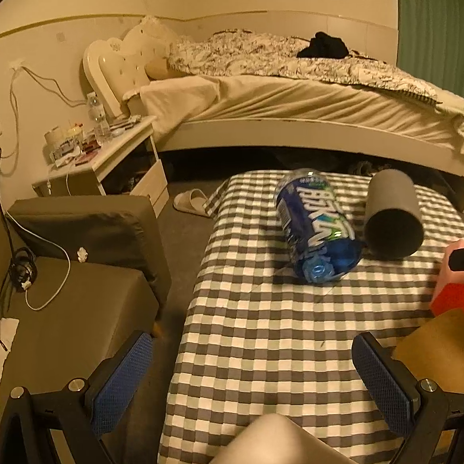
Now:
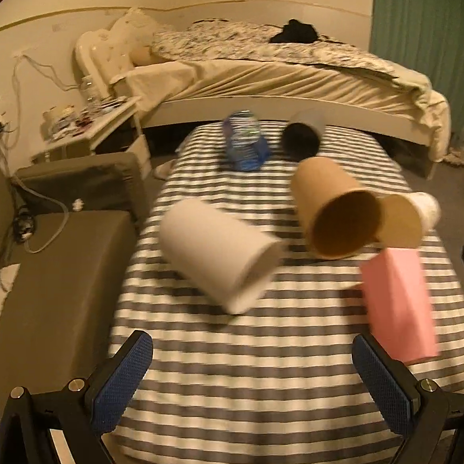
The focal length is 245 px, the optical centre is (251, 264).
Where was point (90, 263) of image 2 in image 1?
[97, 340]
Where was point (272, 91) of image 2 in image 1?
[306, 114]
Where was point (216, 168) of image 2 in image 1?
[271, 275]
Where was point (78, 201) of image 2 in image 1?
[82, 251]
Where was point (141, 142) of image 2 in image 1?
[157, 169]
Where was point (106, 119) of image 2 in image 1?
[117, 143]
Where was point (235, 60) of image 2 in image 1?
[264, 76]
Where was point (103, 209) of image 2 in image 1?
[111, 264]
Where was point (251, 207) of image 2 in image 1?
[333, 365]
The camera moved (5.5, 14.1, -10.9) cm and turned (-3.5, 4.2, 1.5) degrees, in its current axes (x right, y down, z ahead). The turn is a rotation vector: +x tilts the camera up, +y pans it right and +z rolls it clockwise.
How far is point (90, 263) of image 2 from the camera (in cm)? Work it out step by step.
Match in image 1: (97, 340)
Lens distortion: too large to triangulate
Depth ≈ 50.4 cm
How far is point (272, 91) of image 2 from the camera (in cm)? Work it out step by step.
Match in image 1: (306, 114)
Lens distortion: too large to triangulate
Depth ≈ 98.0 cm
